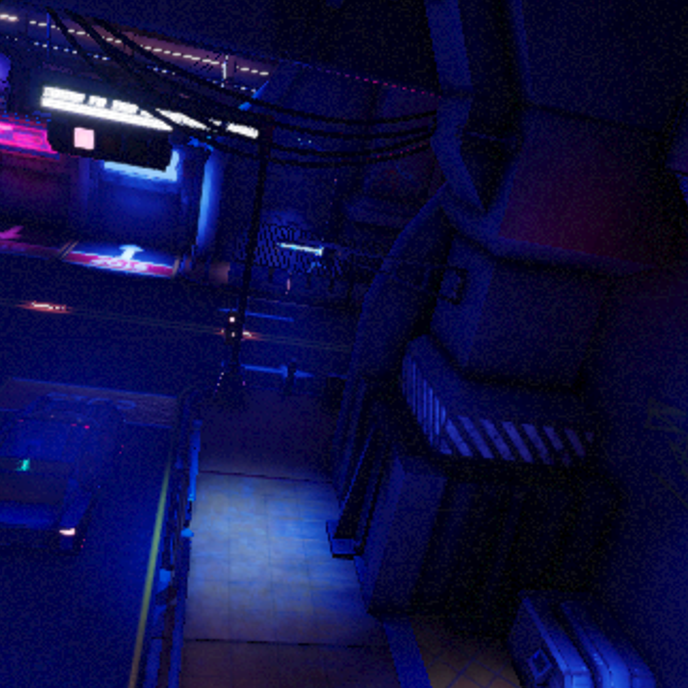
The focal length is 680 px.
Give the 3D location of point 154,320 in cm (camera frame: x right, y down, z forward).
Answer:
(-655, -72, 2367)

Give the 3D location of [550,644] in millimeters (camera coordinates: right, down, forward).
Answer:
(3031, 4428, 9696)

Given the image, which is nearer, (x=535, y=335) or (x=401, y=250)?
(x=535, y=335)

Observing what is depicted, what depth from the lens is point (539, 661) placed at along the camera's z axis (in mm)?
9655

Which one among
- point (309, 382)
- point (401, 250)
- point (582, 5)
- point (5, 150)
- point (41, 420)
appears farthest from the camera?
point (5, 150)

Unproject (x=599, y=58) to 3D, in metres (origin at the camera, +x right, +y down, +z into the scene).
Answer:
(3.39, -3.74, 9.35)

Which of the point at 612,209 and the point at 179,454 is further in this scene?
the point at 179,454

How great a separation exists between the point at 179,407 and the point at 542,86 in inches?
473

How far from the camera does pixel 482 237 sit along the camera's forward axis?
1081 cm

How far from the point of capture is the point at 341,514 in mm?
12907

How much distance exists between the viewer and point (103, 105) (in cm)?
1556

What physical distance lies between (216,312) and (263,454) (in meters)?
11.1

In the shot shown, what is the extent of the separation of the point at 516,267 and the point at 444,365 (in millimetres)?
2160

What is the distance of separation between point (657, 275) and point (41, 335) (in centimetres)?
1690

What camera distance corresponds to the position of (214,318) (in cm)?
2517

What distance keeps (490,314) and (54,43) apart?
32.8 meters

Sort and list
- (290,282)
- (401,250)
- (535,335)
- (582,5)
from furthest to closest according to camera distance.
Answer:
(290,282) → (401,250) → (535,335) → (582,5)

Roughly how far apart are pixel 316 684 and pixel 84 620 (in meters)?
3.72

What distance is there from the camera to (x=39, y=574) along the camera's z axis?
10998 mm

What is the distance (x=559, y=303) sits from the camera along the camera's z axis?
35.9 feet

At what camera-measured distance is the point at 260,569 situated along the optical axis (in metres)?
11.9

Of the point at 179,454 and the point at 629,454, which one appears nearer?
the point at 629,454

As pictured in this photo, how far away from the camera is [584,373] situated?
42.8ft
